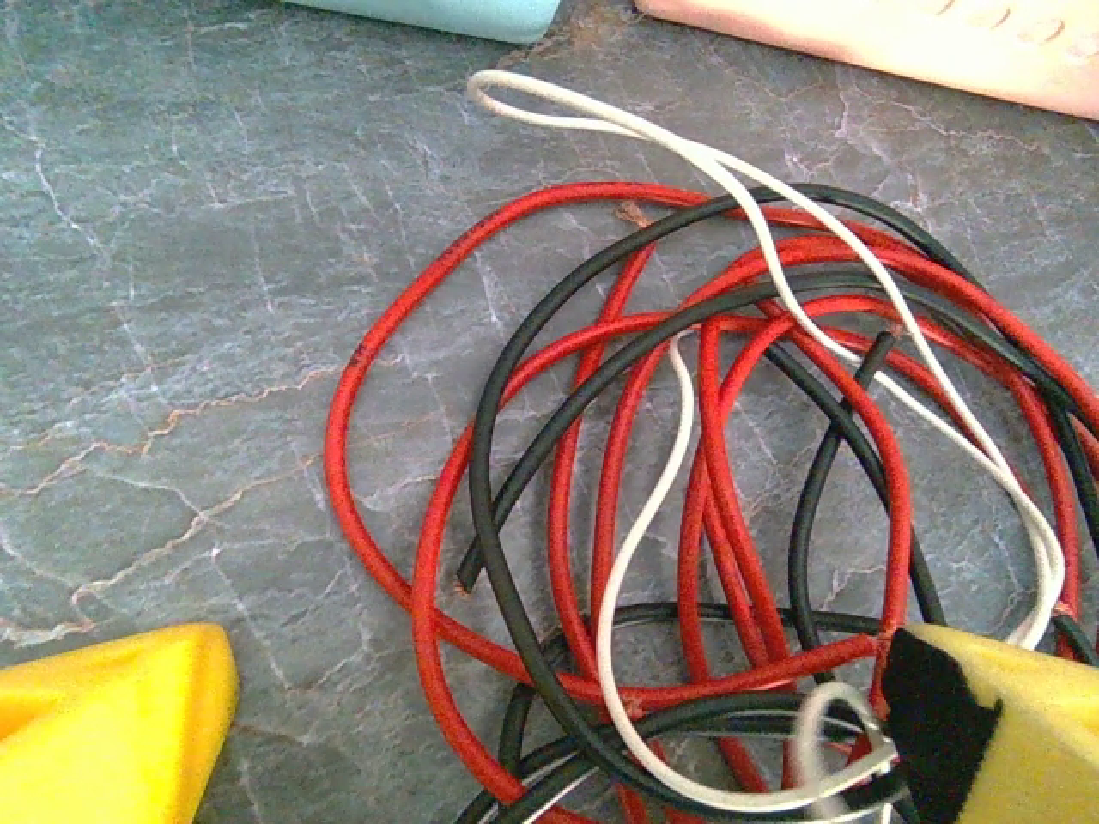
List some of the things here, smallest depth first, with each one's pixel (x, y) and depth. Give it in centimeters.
black cable: [558, 702]; 9.5 cm
black cable: [752, 713]; 10.1 cm
black cable: [555, 648]; 10.8 cm
red cable: [711, 505]; 11.8 cm
black cable: [842, 428]; 12.6 cm
black cable: [1072, 450]; 14.4 cm
red cable: [1091, 443]; 14.4 cm

